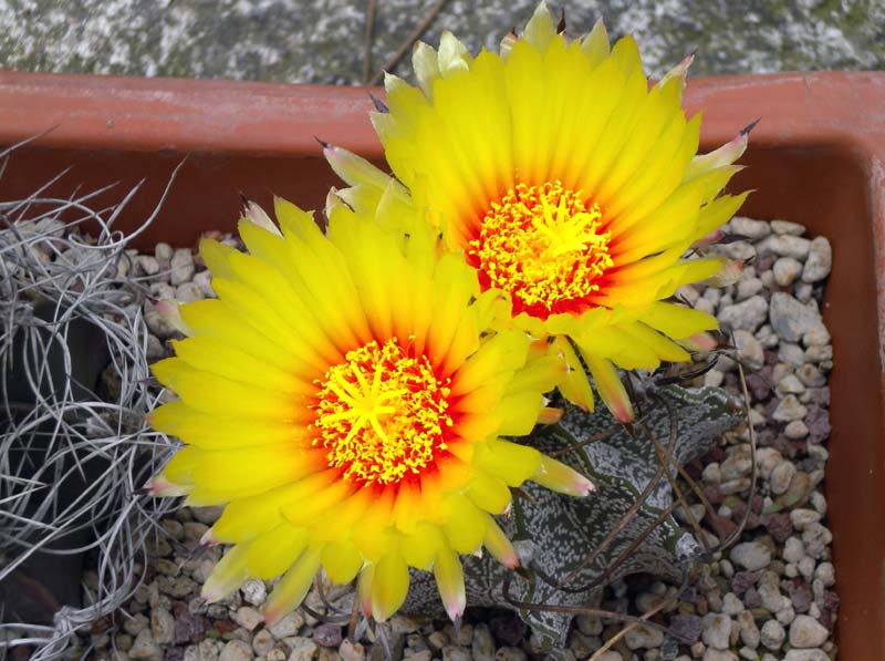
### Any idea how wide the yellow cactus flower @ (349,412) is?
About 67 millimeters.

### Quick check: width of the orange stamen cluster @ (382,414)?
About 23 millimeters.

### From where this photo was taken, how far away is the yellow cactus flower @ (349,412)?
About 269 millimeters.

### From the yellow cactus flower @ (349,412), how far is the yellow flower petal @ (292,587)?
About 28 millimeters.

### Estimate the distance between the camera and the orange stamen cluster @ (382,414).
About 272 millimeters.

